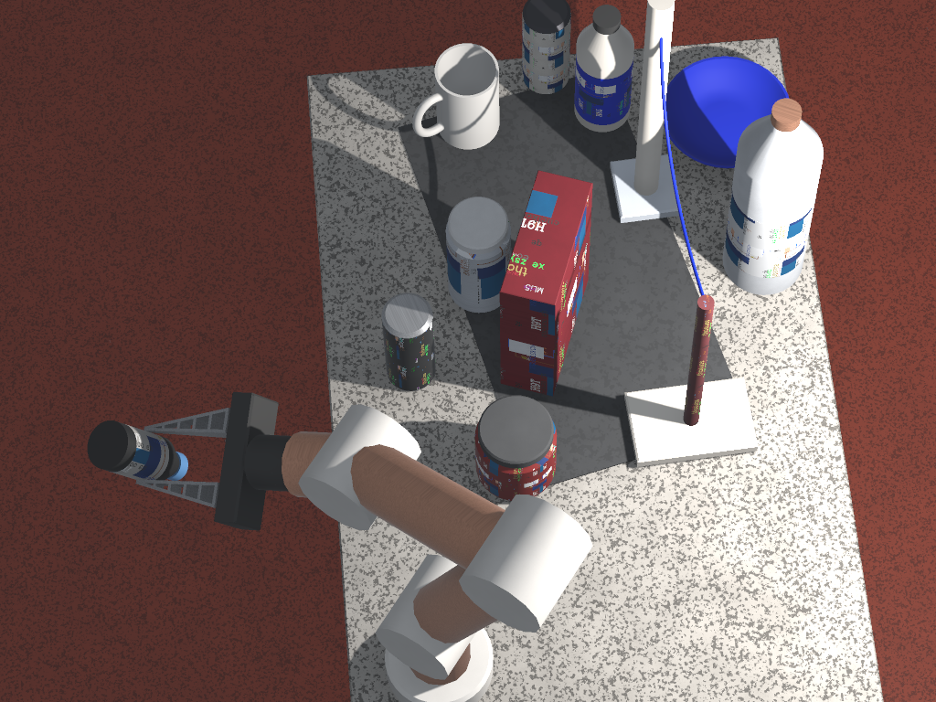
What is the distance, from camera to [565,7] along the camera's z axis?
311.0 centimetres

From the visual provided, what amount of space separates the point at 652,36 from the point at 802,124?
17.6 centimetres

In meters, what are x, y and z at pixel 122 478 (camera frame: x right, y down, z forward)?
(-0.458, 0.169, 3.770)

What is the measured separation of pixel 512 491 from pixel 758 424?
0.28 meters

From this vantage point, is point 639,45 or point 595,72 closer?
point 595,72

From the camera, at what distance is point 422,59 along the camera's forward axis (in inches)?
159.67

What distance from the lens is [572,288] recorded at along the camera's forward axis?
297.7 cm

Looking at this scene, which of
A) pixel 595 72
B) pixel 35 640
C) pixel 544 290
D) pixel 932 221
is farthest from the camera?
pixel 932 221

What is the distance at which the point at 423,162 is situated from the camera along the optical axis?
3180 millimetres

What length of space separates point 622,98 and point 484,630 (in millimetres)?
632

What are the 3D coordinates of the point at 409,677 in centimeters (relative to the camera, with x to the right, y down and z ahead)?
(-5.9, 33.0, 287.3)

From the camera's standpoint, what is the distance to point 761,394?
3.05 metres

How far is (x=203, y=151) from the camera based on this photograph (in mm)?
3994

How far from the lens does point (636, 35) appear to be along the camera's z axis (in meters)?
4.07

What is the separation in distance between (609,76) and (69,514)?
1.07 metres

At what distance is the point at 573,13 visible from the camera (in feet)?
13.41

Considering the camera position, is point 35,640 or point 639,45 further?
point 639,45
